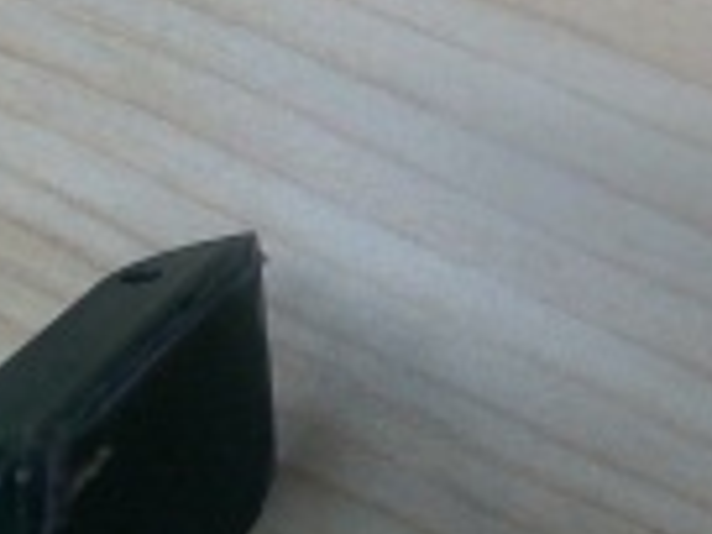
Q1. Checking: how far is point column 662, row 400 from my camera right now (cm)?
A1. ~9.7 centimeters

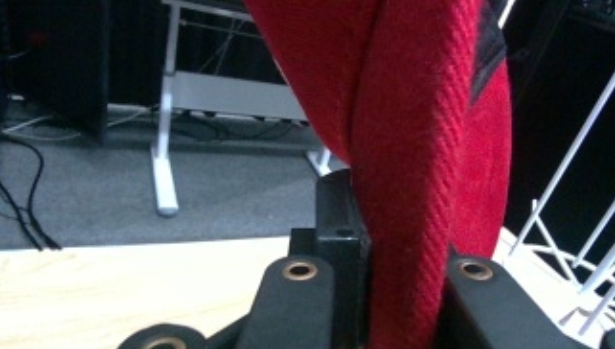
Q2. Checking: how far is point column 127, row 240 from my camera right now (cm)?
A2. ~128.9 centimeters

